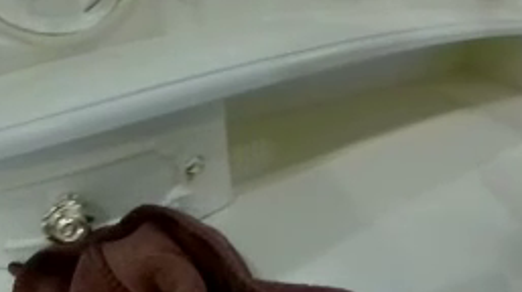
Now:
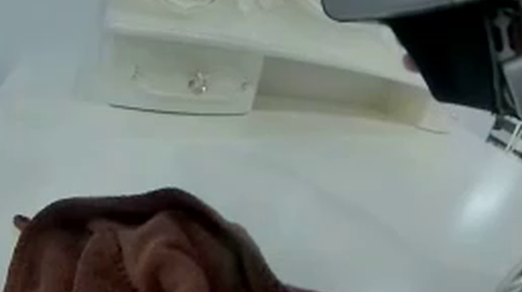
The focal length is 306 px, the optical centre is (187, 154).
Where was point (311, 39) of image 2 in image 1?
[325, 1]
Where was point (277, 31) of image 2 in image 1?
[265, 5]
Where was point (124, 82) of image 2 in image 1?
out of view
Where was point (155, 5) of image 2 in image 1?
[29, 47]
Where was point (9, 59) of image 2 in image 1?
out of view
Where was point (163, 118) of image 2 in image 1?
hidden
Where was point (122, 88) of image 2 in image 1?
out of view
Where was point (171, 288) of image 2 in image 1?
on the gripper
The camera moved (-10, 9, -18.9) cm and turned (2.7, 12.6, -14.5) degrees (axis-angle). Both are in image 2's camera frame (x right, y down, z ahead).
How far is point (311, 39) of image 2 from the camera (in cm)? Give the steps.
Same point in image 1: (325, 1)
Lens distortion: too large to triangulate
Depth ≈ 47.2 cm
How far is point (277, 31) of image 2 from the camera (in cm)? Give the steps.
Same point in image 1: (265, 5)
Lens distortion: too large to triangulate
Depth ≈ 44.8 cm
